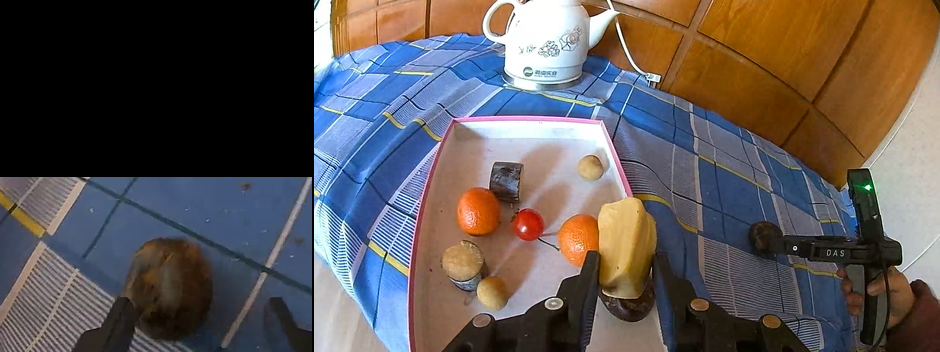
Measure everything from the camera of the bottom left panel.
<question>Set the gripper width for the brown round fruit at (173, 287): how wide is it?</question>
<answer>4.0 cm</answer>
